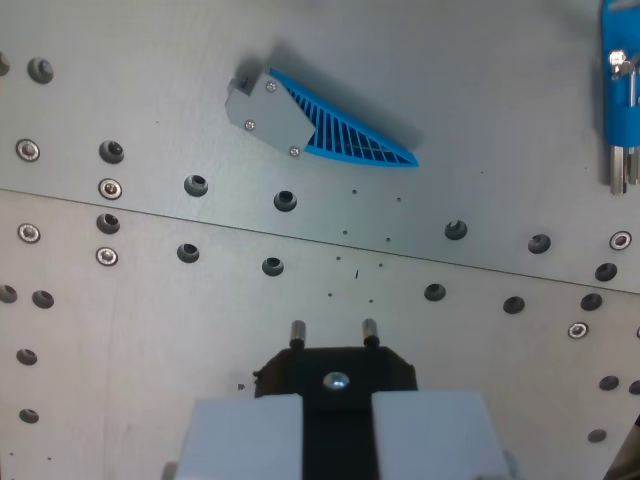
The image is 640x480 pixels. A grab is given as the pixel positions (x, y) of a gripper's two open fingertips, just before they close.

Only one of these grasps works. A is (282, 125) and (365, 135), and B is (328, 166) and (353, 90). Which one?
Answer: B

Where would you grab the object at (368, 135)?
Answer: [[300, 163], [343, 90]]

